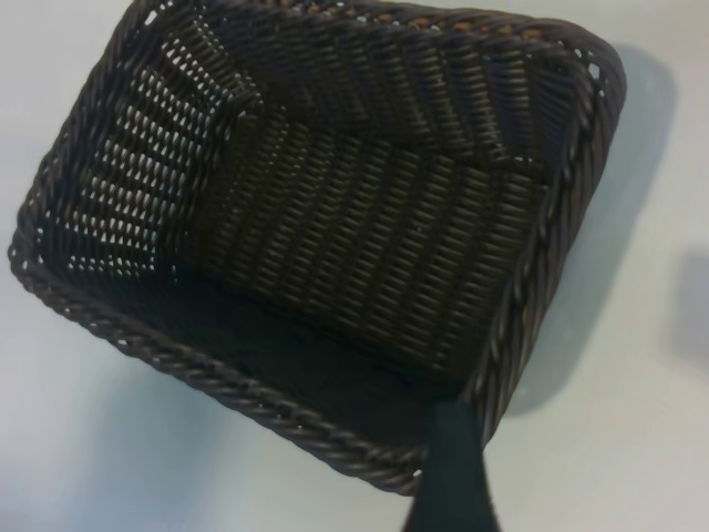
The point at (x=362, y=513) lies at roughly 31.7 centimeters from the camera.
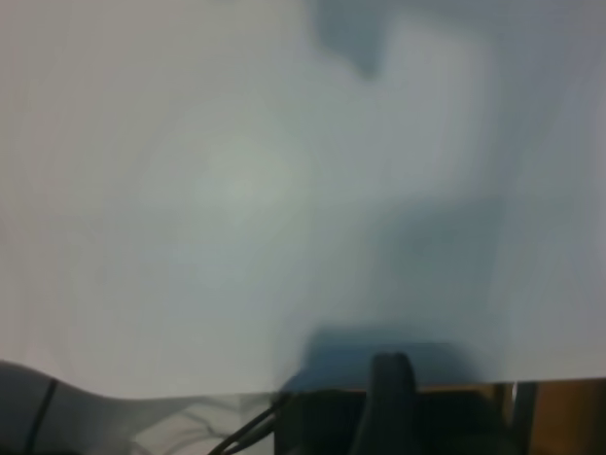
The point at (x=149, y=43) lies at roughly 23.3 centimeters from the camera.
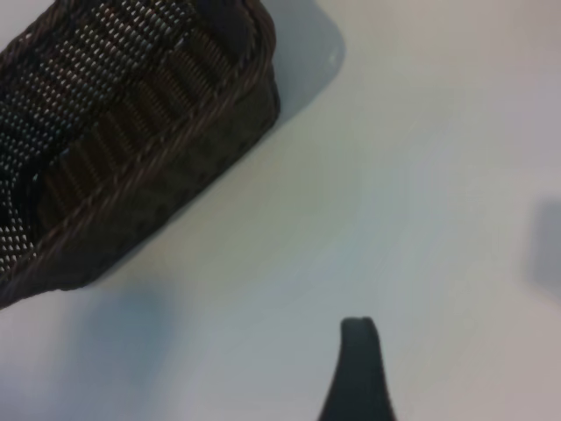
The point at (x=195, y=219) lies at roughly 42.0 centimeters from the camera.
